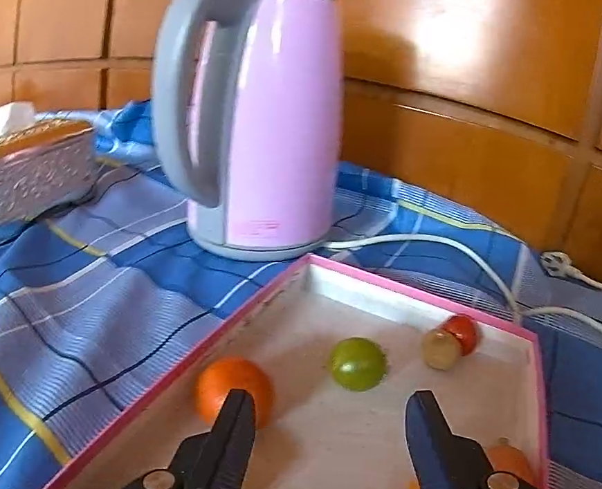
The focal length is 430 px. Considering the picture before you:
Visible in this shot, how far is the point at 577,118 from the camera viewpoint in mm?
399

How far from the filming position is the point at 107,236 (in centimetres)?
38.9

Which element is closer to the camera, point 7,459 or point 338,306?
point 7,459

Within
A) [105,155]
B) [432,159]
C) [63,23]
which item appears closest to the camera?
[432,159]

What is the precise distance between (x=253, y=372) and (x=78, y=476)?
0.10 metres

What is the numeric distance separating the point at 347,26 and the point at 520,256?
1.132ft

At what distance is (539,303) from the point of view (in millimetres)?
367

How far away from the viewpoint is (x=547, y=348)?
11.39 inches

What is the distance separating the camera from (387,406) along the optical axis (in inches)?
8.99

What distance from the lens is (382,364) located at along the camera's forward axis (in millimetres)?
229

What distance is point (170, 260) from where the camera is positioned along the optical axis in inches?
14.01

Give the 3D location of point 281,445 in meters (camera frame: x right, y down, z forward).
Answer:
(-0.011, 0.099, 0.195)

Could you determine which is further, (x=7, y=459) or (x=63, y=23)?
(x=63, y=23)

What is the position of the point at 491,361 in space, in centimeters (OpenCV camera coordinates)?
(13.7, 8.2, 27.5)

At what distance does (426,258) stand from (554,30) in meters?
0.31

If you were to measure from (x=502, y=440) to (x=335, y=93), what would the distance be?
11.54 inches

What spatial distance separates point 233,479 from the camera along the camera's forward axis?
82 millimetres

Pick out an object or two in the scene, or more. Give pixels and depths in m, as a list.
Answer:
- tray [534, 396]: 0.217 m
- orange [218, 378]: 0.186 m
- pink kettle [257, 118]: 0.320 m
- silver tissue box [18, 177]: 0.362 m
- green fruit [358, 364]: 0.224 m
